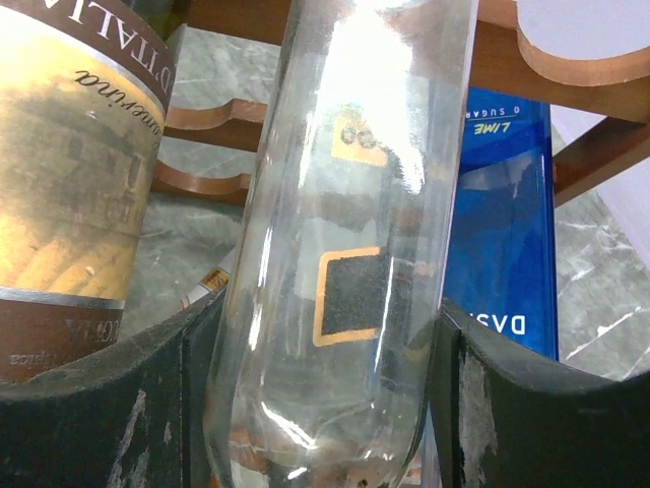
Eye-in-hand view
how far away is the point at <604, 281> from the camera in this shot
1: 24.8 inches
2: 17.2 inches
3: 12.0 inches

2: 17.2 inches

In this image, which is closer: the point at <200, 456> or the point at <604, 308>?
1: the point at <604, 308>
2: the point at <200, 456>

2: the point at <200, 456>

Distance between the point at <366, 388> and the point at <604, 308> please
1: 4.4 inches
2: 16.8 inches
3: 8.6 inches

2: 16.8 inches

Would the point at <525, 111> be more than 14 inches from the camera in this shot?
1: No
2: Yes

1: No

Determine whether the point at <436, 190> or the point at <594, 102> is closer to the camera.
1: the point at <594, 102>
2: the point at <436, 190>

2: the point at <436, 190>

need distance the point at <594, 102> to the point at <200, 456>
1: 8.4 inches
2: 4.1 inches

1: 8.4 inches

